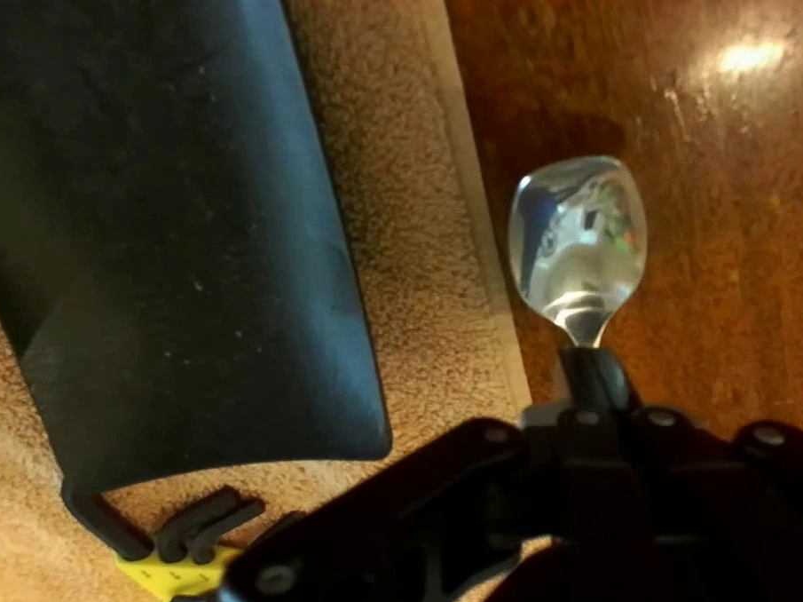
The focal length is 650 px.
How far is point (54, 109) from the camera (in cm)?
15.5
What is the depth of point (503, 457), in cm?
11.4
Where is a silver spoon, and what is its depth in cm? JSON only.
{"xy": [577, 220], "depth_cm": 16.5}
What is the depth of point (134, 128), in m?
0.158
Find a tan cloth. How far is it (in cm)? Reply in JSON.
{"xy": [4, 574], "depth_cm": 26.9}
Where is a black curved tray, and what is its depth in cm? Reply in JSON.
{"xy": [103, 122], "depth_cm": 15.7}
